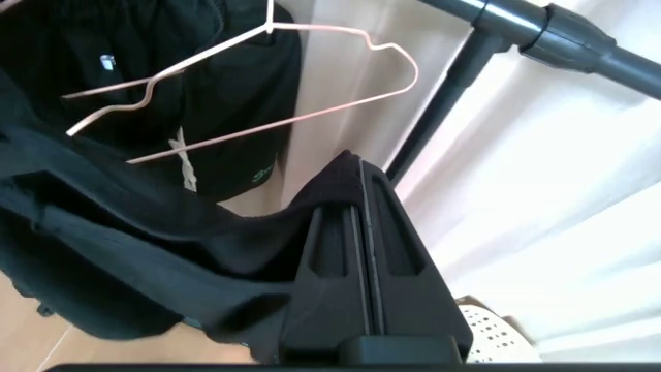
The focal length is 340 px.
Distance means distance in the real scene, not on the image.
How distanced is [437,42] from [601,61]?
276mm

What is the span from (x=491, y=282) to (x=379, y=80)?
693 millimetres

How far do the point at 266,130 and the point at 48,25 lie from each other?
34.0 cm

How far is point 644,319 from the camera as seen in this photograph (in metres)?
0.843

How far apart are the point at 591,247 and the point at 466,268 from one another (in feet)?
1.011

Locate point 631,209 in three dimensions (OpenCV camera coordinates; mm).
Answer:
(532, 36, 586)

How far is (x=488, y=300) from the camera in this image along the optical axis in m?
1.043

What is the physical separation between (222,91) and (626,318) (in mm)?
1110

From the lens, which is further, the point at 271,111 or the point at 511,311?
the point at 511,311

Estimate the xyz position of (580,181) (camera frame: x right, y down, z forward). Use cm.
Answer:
(44.0, -1.3, 58.3)

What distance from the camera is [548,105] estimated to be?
0.517 meters

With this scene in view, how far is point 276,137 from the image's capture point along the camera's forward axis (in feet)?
2.185

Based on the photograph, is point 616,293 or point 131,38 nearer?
point 131,38

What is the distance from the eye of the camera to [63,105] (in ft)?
1.152

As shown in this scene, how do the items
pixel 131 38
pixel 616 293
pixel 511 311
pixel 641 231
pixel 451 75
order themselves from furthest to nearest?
pixel 511 311 > pixel 616 293 > pixel 641 231 > pixel 131 38 > pixel 451 75

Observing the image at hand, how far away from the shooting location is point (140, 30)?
39.2 centimetres

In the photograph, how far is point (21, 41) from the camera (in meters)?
0.310

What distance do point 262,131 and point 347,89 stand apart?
176 mm

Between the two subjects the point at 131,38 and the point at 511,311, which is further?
the point at 511,311

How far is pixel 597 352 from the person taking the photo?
106.0cm

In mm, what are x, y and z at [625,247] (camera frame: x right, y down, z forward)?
(591, 117, 665)

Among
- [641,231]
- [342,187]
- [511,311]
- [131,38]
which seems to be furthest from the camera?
[511,311]

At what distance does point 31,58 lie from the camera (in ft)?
1.066
